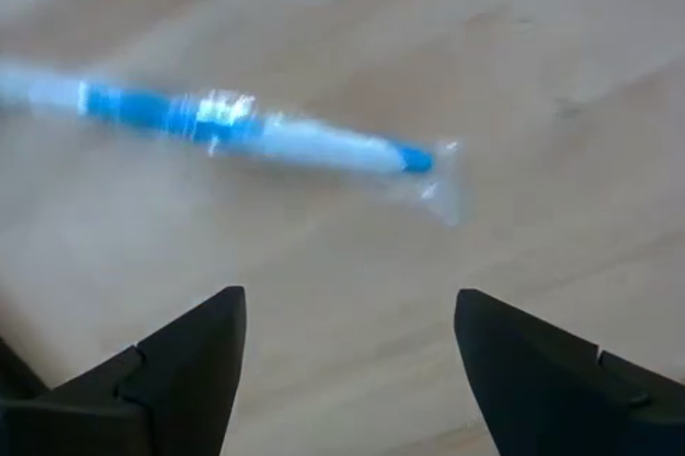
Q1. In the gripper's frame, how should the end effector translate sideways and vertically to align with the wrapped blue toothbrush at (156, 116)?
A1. left: 62 millimetres; up: 40 millimetres

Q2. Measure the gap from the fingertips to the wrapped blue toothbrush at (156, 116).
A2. about 98 millimetres

